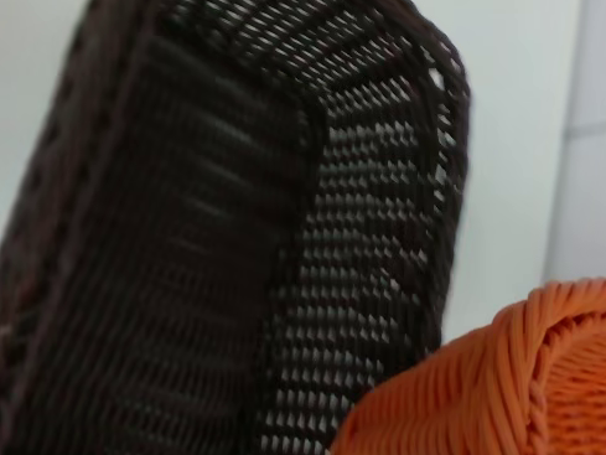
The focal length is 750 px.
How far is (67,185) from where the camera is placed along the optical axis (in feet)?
0.76

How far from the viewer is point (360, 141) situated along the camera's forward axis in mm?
407

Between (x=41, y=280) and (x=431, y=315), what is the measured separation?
0.18 m

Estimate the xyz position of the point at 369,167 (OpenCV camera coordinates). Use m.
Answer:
(0.035, -0.032, 0.397)

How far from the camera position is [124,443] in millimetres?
339

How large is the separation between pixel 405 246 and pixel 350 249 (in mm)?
35

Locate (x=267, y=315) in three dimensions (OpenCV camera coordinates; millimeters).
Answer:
(-19, 47, 400)

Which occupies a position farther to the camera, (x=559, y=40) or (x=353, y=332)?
(x=559, y=40)

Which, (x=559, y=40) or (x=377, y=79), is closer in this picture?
(x=377, y=79)

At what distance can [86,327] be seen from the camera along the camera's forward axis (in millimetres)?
331

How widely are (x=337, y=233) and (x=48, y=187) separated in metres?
0.19

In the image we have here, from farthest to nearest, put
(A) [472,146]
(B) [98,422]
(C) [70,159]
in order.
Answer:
(A) [472,146] > (B) [98,422] > (C) [70,159]

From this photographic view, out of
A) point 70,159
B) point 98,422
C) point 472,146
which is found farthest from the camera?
point 472,146

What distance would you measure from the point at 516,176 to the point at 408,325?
28.6 cm

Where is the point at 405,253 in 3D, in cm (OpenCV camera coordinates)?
(4.9, 1.3, 36.0)

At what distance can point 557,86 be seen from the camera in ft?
2.13

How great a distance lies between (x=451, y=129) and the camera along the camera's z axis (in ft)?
1.20

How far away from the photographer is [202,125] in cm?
38.3

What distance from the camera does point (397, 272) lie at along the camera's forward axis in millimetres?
360

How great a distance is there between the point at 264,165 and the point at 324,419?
0.14 m

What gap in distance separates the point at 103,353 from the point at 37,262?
123 mm

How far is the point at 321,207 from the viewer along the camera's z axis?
0.41 metres
